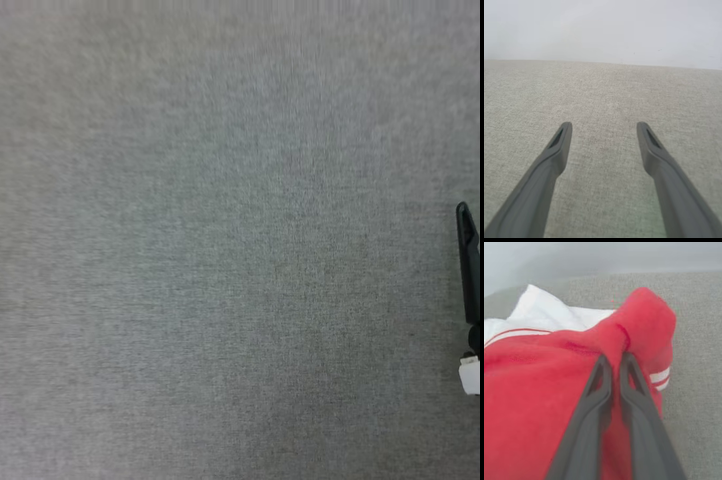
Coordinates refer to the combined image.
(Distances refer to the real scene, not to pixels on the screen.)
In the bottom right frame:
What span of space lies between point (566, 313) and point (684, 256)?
0.883 feet

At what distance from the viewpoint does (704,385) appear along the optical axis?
7.78 inches

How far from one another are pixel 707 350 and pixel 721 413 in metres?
0.060

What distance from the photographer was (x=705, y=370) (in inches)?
7.97

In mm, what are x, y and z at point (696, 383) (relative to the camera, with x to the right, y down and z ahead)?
(84, 20, 199)

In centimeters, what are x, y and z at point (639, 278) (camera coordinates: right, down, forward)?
(4.3, -10.1, 26.6)

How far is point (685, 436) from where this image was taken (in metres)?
0.185

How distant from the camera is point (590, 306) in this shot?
257 millimetres

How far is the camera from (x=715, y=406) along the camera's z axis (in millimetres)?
189

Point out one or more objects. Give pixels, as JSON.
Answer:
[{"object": "garment", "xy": [516, 392]}]

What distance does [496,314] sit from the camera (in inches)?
11.27

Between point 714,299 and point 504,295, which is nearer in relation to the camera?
point 714,299

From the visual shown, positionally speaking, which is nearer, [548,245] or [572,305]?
[572,305]

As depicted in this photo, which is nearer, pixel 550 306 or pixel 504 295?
pixel 550 306

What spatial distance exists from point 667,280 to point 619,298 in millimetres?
61

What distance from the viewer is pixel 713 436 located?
0.181 meters

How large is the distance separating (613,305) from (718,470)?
18.4cm

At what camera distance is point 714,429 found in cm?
18.3
